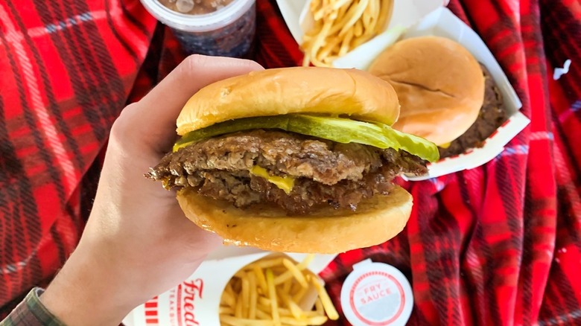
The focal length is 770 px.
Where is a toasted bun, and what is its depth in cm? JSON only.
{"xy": [302, 228], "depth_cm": 34.1}
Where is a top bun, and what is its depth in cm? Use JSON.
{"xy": [291, 96], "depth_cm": 33.3}
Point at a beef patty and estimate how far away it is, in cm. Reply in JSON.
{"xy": [284, 158], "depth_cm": 32.7}
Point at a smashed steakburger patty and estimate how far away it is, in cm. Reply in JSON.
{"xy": [295, 161], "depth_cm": 32.7}
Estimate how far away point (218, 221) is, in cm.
35.0
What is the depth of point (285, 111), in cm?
33.6
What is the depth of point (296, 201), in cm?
34.7
